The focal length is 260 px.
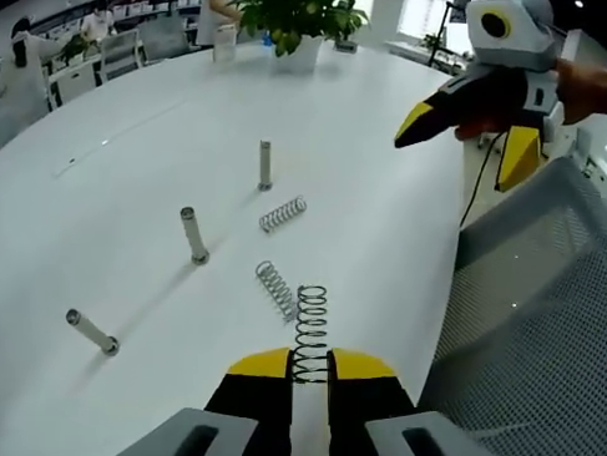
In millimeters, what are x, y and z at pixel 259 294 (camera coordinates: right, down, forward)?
(-36, 54, 209)

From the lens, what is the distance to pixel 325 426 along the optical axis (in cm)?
14.0

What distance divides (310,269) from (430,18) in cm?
573.3

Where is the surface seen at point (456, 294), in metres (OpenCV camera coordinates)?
(0.182, 0.080, 0.270)

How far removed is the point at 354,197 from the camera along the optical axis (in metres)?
0.31

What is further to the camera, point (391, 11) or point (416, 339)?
point (391, 11)

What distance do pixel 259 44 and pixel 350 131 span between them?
1161mm

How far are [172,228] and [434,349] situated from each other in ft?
0.89

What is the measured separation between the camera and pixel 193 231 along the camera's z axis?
196 millimetres

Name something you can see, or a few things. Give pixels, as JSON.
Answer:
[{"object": "grey mesh office chair", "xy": [545, 293]}]

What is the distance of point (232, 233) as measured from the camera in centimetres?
25.1

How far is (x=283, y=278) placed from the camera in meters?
0.22

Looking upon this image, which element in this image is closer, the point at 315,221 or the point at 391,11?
the point at 315,221

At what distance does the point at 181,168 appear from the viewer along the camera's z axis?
0.32 m

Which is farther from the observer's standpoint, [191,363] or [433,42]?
[433,42]

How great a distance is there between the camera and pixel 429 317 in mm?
204

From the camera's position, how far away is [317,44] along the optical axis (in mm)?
654

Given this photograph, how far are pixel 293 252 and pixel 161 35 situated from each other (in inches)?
92.27
